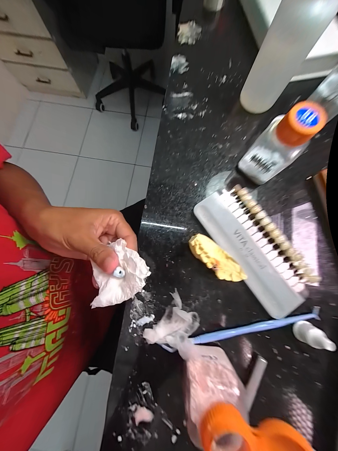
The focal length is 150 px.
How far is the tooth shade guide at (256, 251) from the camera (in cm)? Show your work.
Edges: (210, 194), (300, 305)
Physical size ~ 16.1 cm
Size in the image = sqrt((300 - 210)**2 + (305 - 194)**2) = 143 px
Distance = focal length * physical size / size in the image = 150 * 16.1 / 143 = 16.9 cm
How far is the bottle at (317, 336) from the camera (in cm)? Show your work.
Edges: (292, 326), (336, 348)
Physical size ~ 4.7 cm
Size in the image = sqrt((336 - 292)**2 + (348 - 326)**2) = 49 px
Distance = focal length * physical size / size in the image = 150 * 4.7 / 49 = 14.4 cm
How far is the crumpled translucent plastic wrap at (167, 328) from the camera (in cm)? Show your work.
Edges: (177, 292), (143, 338)
Physical size ~ 5.8 cm
Size in the image = sqrt((177 - 143)**2 + (338 - 292)**2) = 57 px
Distance = focal length * physical size / size in the image = 150 * 5.8 / 57 = 15.3 cm
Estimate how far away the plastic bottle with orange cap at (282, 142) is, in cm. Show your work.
Edges: (317, 103), (250, 180)
Physical size ~ 10.4 cm
Size in the image = sqrt((317 - 250)**2 + (180 - 103)**2) = 102 px
Distance = focal length * physical size / size in the image = 150 * 10.4 / 102 = 15.3 cm
